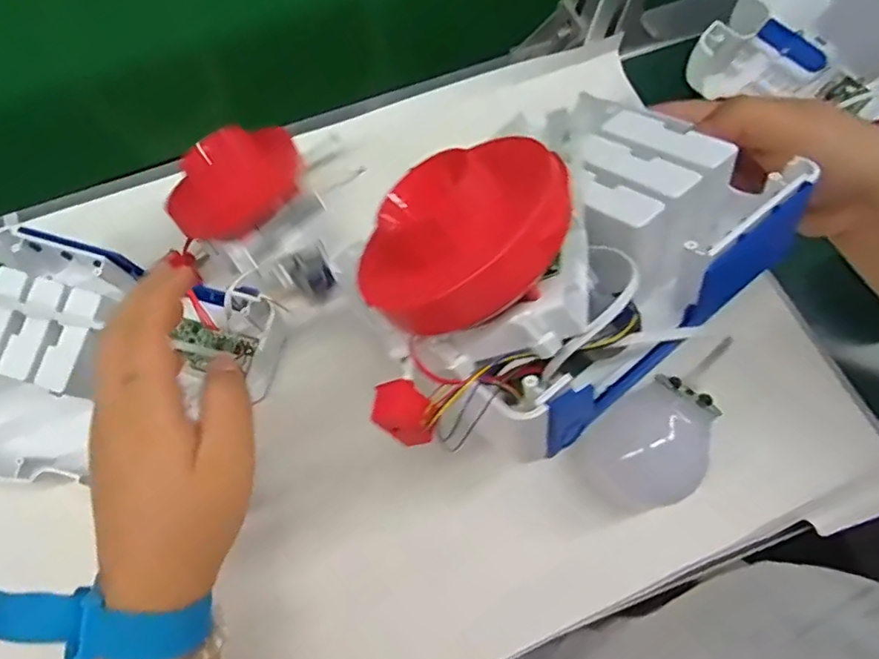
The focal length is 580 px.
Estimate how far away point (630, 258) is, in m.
0.201
